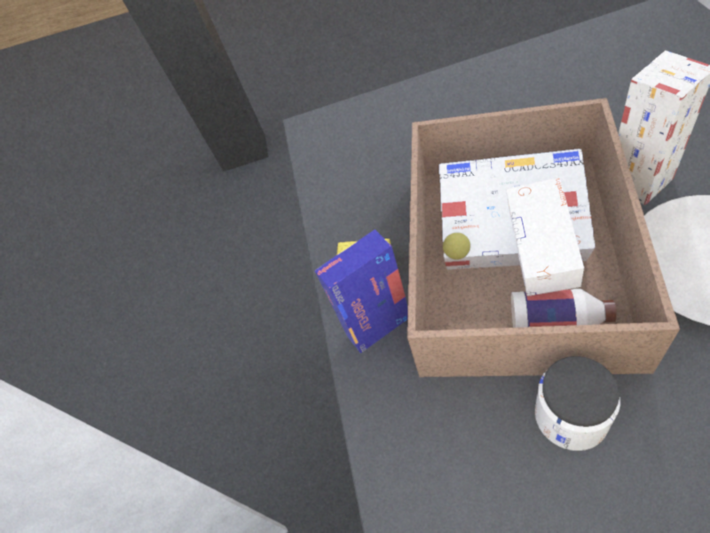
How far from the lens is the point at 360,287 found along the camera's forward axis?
66.0cm

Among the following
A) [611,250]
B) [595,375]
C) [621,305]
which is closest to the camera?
[595,375]

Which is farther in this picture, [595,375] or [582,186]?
[582,186]

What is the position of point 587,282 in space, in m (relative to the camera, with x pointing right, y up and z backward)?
(0.339, -0.023, -0.750)

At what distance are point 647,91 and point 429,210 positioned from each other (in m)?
0.362

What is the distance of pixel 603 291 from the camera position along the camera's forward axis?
2.413 feet

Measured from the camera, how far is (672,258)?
2.427 ft

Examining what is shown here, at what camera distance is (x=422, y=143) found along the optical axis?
882 mm

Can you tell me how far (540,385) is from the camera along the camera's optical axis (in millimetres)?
605

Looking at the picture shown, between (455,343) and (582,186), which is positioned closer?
(455,343)

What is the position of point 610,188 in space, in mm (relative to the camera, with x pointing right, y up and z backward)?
(383, 116, -770)

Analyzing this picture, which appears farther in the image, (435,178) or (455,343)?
(435,178)

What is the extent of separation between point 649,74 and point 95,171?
2274mm

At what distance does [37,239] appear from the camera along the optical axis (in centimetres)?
213.4

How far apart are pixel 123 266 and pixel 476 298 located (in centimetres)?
155.9

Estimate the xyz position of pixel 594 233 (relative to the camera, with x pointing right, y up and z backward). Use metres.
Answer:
(0.370, 0.051, -0.794)

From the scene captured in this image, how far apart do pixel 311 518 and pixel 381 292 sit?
2.740 feet

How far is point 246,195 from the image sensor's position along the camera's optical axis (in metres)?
2.002

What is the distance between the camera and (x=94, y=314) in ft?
5.981

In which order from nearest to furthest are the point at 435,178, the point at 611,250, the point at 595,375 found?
the point at 595,375, the point at 611,250, the point at 435,178

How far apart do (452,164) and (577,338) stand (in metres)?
0.333

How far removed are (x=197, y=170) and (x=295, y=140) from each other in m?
1.208

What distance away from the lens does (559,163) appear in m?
0.760
